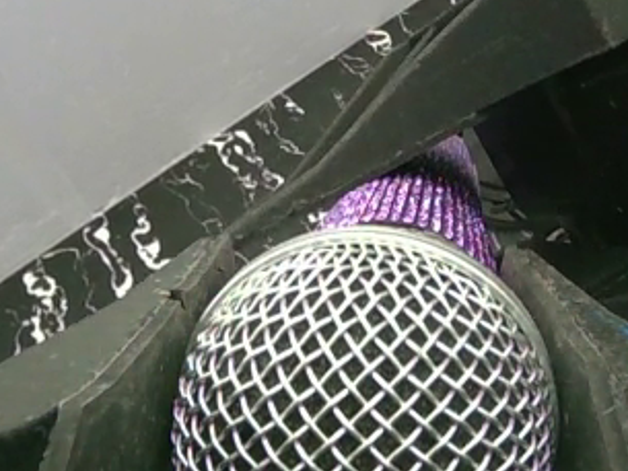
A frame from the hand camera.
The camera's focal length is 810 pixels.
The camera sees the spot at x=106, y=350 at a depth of 95mm.
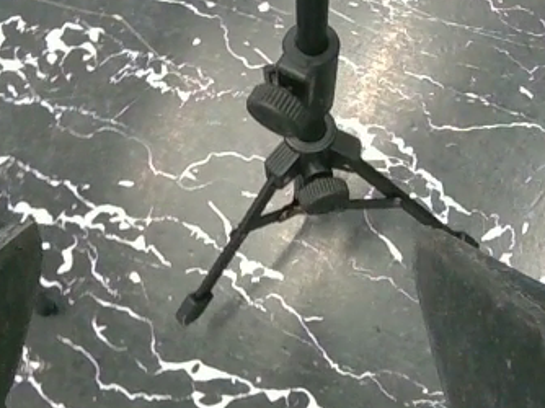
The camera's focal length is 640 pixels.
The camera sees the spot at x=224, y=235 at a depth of 388mm.
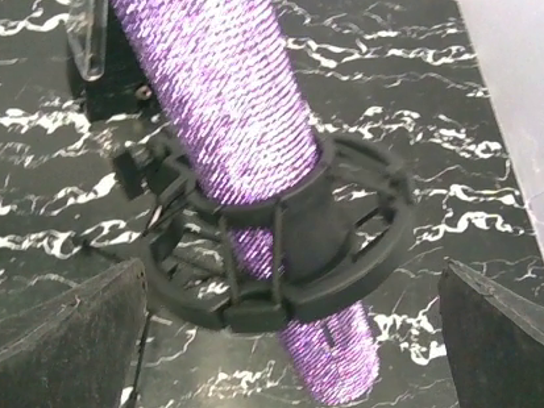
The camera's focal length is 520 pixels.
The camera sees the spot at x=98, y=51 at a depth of 507mm.
